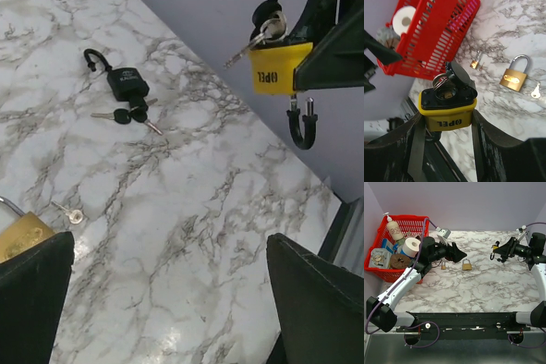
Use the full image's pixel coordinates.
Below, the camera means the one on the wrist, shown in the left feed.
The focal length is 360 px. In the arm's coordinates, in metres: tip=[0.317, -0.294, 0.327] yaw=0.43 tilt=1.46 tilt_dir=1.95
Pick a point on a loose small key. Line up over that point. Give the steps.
Loose small key: at (75, 215)
Where the gripper would land: (49, 356)
Offset right in the picture ≈ -0.002 m
Offset up in the picture ≈ 0.167 m
Picture right, in the arm's axes = (cos(yaw), sin(yaw)) = (cos(0.43), sin(0.43)) = (0.909, 0.417)
Picture up, in the arm's axes = (-sin(yaw), cos(yaw)) = (-0.417, 0.909)
Move = offset right * picture right + offset up * picture up = -0.002 * (0.909, 0.417) + 0.167 * (-0.417, 0.909) = (-0.071, 0.151) m
Target = tip + move = (0.317, -0.294) + (-0.071, 0.151) = (0.246, -0.143) m
Distance to move = sqrt((-0.071)^2 + 0.151^2) = 0.167 m
Already lined up (within 0.02 m)? 0.167 >= 0.02, so no
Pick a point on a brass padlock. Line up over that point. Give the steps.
Brass padlock: at (16, 235)
Where the gripper would land: (49, 356)
Offset right in the picture ≈ -0.063 m
Offset up in the picture ≈ 0.118 m
Picture right, in the arm's axes = (cos(yaw), sin(yaw)) = (cos(0.43), sin(0.43)) = (0.909, 0.417)
Picture up, in the arm's axes = (-sin(yaw), cos(yaw)) = (-0.417, 0.909)
Move = offset right * picture right + offset up * picture up = -0.063 * (0.909, 0.417) + 0.118 * (-0.417, 0.909) = (-0.106, 0.081) m
Target = tip + move = (0.317, -0.294) + (-0.106, 0.081) = (0.211, -0.213) m
Distance to move = sqrt((-0.106)^2 + 0.081^2) = 0.133 m
Already lined up (within 0.02 m)? 0.133 >= 0.02, so no
